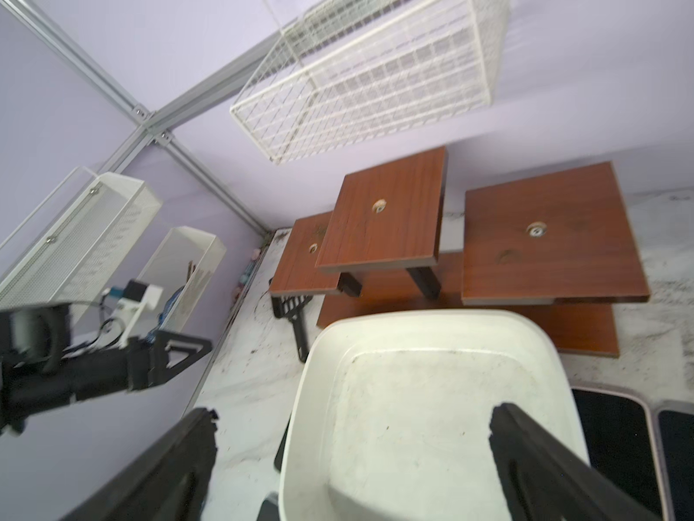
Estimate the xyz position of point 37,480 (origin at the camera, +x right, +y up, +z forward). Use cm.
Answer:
(-57.6, -38.3, 55.7)

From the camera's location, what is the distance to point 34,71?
1.824ft

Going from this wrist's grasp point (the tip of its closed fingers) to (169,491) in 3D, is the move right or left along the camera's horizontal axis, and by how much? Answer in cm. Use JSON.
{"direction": "left", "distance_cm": 5.0}

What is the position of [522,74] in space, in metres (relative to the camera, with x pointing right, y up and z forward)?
(0.217, 0.213, 0.353)

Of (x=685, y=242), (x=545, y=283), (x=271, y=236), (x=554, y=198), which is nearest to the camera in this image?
(x=545, y=283)

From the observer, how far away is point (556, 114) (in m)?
0.377

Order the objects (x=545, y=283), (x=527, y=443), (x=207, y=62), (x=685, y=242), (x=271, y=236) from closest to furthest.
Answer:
(x=527, y=443) < (x=545, y=283) < (x=685, y=242) < (x=207, y=62) < (x=271, y=236)

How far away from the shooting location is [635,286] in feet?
0.805

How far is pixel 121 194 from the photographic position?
603 mm

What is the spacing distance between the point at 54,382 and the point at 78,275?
0.205 meters

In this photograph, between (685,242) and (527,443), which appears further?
(685,242)

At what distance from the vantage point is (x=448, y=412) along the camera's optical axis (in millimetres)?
418

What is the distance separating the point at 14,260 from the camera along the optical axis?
0.534m

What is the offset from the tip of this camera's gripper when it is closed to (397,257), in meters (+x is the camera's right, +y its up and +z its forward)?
(0.051, 0.053, 0.208)

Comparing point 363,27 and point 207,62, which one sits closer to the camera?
point 363,27

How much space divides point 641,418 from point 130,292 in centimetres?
66.7

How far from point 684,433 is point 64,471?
0.970 m

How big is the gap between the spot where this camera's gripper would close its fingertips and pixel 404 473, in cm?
39.4

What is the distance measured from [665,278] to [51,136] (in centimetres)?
103.4

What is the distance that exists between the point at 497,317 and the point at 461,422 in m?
0.147

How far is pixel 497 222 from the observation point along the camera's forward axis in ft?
1.131

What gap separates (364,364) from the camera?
52.8cm

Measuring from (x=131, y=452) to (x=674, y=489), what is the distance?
918 mm

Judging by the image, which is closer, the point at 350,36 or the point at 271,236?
the point at 350,36

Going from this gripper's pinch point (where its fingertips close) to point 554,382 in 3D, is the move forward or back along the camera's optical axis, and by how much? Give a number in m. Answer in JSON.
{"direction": "forward", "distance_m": 0.227}

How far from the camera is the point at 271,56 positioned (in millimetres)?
429

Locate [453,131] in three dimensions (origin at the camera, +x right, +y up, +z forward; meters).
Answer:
(0.165, 0.185, 0.445)
